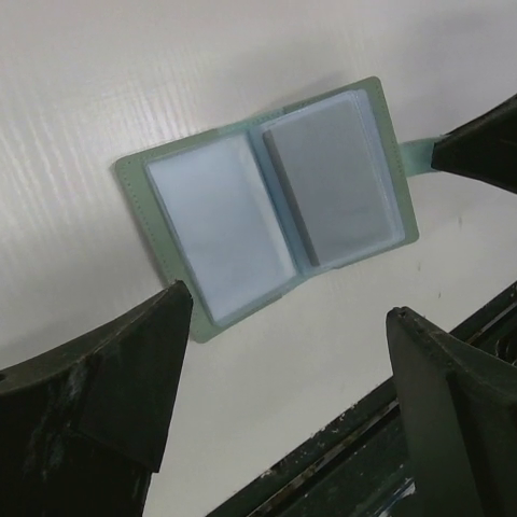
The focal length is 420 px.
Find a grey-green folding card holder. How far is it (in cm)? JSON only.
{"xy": [250, 207], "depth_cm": 24.5}
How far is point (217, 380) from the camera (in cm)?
24.2
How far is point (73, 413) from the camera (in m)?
0.077
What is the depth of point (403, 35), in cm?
30.6
